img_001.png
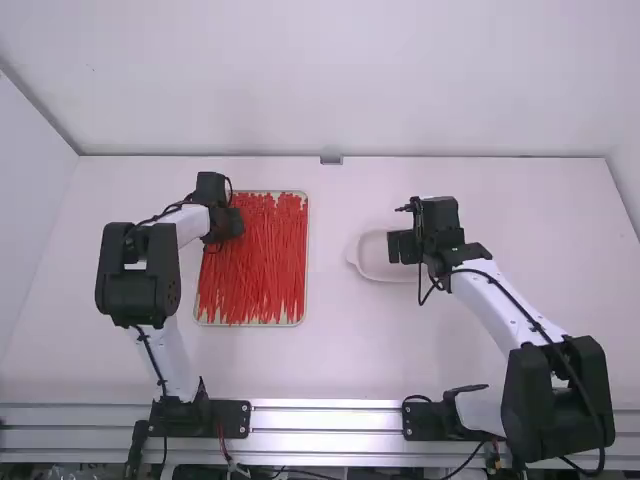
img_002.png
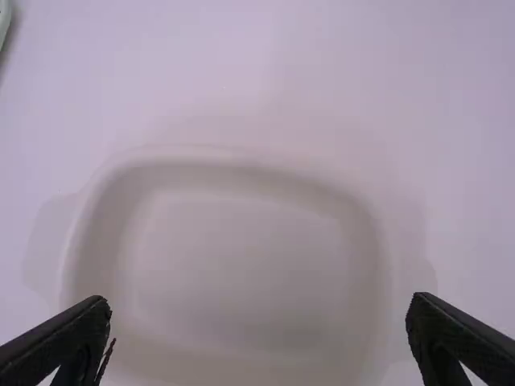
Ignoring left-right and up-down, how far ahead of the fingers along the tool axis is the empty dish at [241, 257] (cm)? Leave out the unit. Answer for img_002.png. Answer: 11
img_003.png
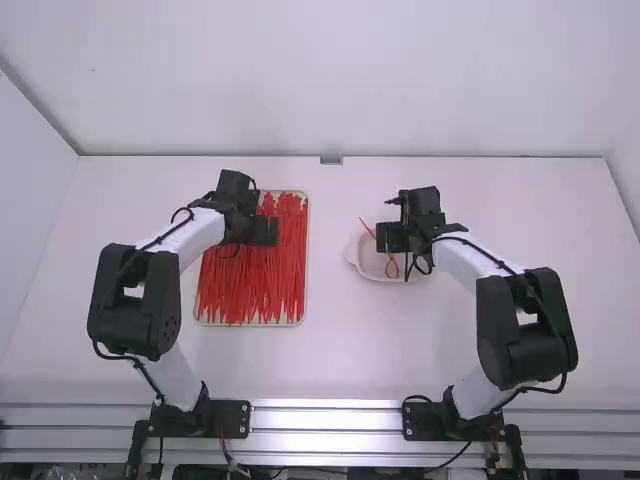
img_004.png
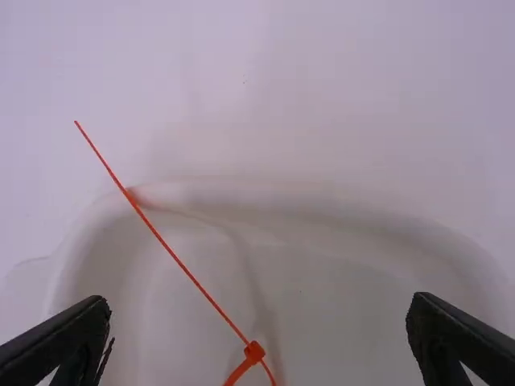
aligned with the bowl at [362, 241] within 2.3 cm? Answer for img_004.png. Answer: No
